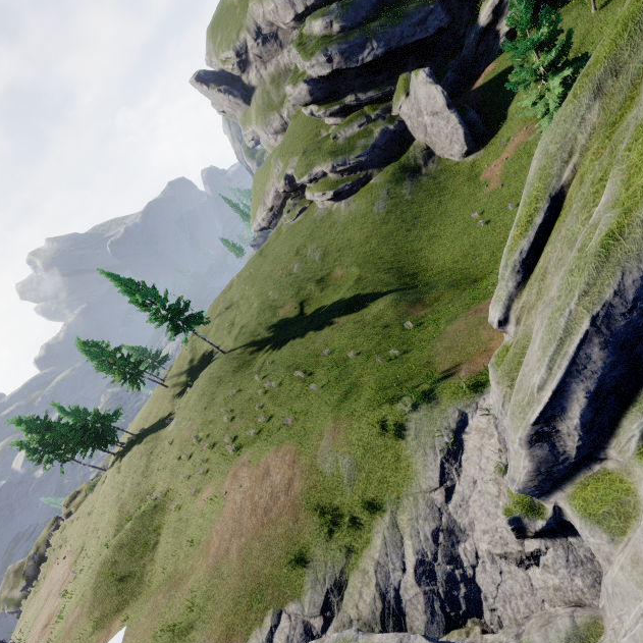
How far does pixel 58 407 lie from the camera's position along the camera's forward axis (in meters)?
40.0

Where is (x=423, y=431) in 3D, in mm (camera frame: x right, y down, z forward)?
(4010, 4342, 12865)

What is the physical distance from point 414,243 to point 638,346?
28.1 metres

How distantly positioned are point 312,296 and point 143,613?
28.4 m

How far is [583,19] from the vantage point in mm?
25779

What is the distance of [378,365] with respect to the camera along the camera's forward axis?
1993 cm

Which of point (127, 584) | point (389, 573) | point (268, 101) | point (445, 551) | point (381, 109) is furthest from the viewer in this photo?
point (268, 101)

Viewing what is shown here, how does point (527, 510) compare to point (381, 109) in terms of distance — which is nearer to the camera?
point (527, 510)

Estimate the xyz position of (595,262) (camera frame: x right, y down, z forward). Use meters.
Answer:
(4.40, -0.95, 5.24)

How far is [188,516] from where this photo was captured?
22.8m

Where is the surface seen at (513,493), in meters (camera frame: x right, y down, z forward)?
(5.19, 4.67, 8.85)

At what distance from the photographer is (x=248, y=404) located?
28.0 m

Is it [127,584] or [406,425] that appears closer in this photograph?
[406,425]

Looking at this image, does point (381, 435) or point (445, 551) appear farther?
point (381, 435)

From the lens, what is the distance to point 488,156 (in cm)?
3065

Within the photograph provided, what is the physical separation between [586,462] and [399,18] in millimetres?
41502

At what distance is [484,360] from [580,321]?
28.7 feet

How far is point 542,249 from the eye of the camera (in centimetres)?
699

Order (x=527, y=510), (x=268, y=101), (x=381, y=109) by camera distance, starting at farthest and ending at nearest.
(x=268, y=101), (x=381, y=109), (x=527, y=510)

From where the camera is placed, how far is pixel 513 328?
25.4 ft

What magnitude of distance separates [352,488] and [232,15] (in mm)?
82071

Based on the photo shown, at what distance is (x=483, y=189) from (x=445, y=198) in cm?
393

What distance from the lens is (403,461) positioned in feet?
43.3
